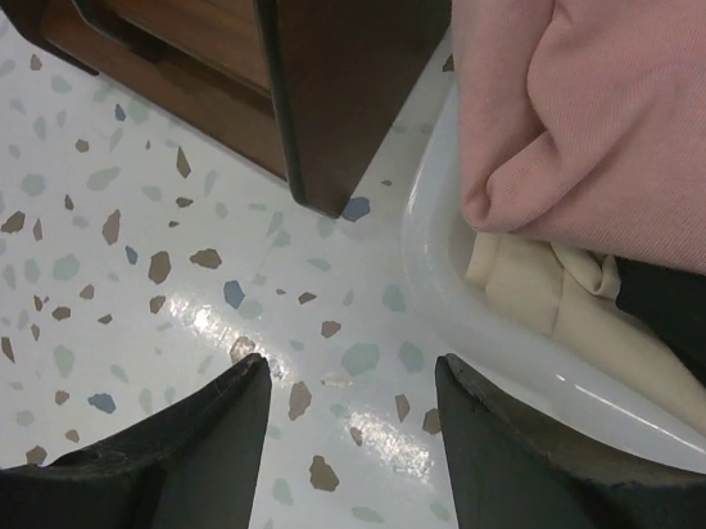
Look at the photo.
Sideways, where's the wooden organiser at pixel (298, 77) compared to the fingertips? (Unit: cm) Left: 1.7cm
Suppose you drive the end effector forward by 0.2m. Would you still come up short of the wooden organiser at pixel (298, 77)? No
